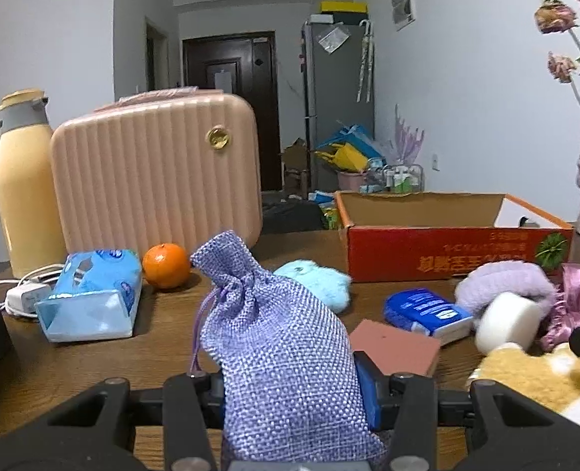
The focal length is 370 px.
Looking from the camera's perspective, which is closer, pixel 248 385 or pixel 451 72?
pixel 248 385

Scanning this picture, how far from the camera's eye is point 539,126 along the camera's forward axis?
100.3cm

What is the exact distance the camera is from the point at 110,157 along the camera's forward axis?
0.464 metres

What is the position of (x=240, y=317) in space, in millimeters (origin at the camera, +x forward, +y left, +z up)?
(136, 18, -30)

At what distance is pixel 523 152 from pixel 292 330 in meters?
1.334

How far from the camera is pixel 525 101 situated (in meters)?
1.061

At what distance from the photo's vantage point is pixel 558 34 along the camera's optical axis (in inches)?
31.61

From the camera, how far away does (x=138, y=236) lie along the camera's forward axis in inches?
19.75

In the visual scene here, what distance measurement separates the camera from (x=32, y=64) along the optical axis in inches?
85.96

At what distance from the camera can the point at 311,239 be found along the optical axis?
2.034ft

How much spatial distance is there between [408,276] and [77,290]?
0.375m

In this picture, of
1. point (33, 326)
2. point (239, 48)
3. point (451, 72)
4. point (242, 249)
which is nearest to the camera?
point (242, 249)

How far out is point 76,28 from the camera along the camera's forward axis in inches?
84.97

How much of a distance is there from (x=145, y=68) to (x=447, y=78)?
2.656 meters

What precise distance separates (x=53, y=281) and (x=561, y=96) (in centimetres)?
133.5

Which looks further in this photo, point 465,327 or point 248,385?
point 465,327

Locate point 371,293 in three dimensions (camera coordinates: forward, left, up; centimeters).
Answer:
(42.1, -9.4, -6.6)

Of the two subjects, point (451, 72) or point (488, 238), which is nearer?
point (488, 238)

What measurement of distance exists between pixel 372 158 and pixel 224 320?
252.5 centimetres

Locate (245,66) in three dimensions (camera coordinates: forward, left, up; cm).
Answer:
(443.5, 56.9, 216.8)

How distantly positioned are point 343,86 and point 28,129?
9.158ft

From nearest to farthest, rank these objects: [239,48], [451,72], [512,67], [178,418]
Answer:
1. [178,418]
2. [512,67]
3. [451,72]
4. [239,48]

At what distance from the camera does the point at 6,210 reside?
1.559 ft
